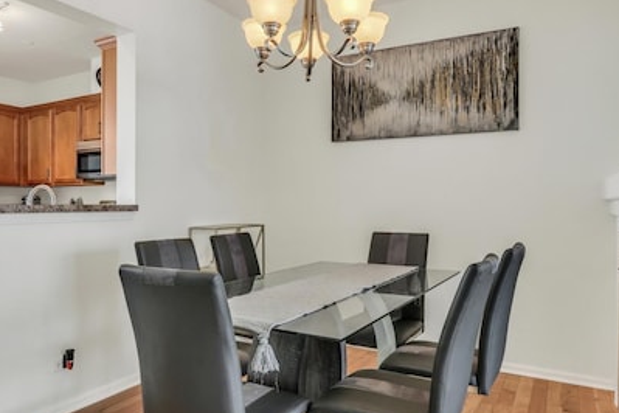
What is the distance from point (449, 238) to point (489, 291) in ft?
5.73

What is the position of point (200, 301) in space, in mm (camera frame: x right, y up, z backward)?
(-286, -250, -1296)

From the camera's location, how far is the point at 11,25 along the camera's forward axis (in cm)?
372

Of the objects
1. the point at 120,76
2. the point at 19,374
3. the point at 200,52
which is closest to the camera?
the point at 19,374

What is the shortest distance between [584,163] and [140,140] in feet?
8.85

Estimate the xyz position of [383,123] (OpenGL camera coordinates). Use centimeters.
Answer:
(53, 60, -357)

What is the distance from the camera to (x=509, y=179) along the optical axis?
323 centimetres

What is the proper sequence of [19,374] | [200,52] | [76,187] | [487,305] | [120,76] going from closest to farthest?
1. [487,305]
2. [19,374]
3. [120,76]
4. [200,52]
5. [76,187]

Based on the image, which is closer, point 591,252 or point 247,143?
point 591,252

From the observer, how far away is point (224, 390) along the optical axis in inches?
53.2

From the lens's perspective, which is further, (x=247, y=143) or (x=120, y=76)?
(x=247, y=143)

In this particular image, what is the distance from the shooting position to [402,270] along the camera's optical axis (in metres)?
2.75

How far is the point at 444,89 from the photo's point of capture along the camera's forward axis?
337cm

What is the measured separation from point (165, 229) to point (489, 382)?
213 centimetres

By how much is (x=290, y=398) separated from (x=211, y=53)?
8.78 ft

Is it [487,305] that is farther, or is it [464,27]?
[464,27]

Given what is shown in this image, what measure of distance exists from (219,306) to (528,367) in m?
2.65

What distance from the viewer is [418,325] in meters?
2.81

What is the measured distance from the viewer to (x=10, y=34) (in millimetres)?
3921

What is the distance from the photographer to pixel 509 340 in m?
3.30

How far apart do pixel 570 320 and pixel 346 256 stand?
152 cm

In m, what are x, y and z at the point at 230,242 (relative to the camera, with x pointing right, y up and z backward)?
(-0.48, -0.22, -3.00)

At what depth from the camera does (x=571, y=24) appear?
3.05 meters
